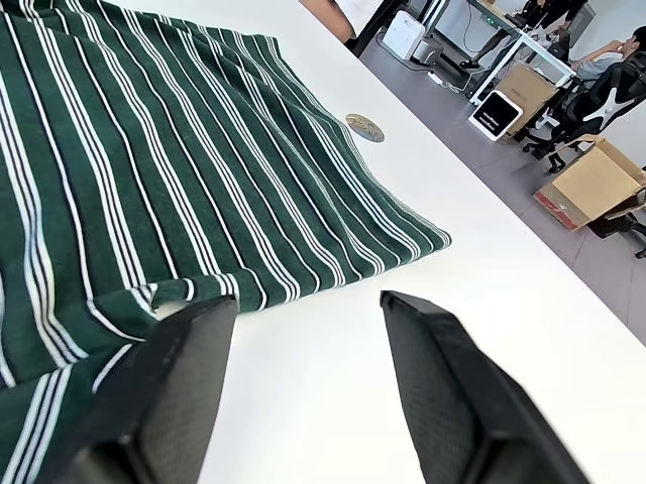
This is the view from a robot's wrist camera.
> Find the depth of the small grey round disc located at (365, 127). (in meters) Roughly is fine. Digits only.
0.38
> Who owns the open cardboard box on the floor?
I can't tell from the photo who owns the box.
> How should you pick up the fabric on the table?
Pinch a fold or edge and lift gently.
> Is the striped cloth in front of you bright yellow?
No, it's dark green with white stripes.
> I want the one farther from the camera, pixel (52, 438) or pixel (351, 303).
pixel (351, 303)
